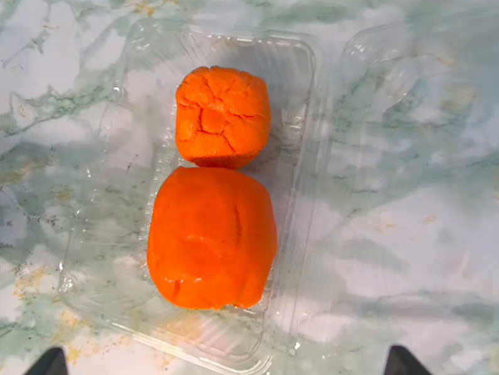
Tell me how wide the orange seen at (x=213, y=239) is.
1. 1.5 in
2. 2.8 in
2.
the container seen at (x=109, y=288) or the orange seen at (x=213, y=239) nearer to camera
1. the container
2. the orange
2.
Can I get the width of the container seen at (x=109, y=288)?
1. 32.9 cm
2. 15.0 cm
2.
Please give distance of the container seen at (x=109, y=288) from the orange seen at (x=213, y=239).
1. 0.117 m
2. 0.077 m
1.
